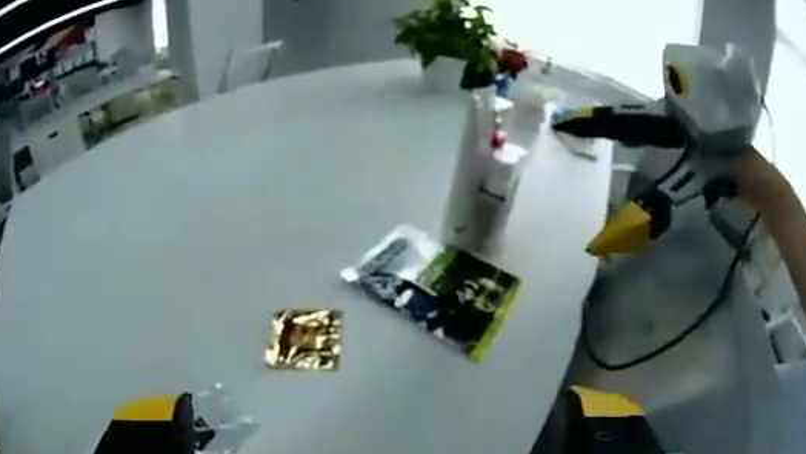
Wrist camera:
Cropping in from just one edge, from which edge, bottom or top, would the potted plant at 449,34 survive longer than the small gold foil sachet at 306,337?
bottom
Assuming the small gold foil sachet at 306,337 and the potted plant at 449,34 were identical in real size, which would cover fewer pixels, the potted plant at 449,34 or the small gold foil sachet at 306,337?
the potted plant
In standard pixel coordinates, does the potted plant at 449,34 have a larger x-coordinate than the small gold foil sachet at 306,337?
yes
After img = np.flipud(img), which side of the small gold foil sachet at 306,337 is the potted plant at 449,34 on, left or right?
right
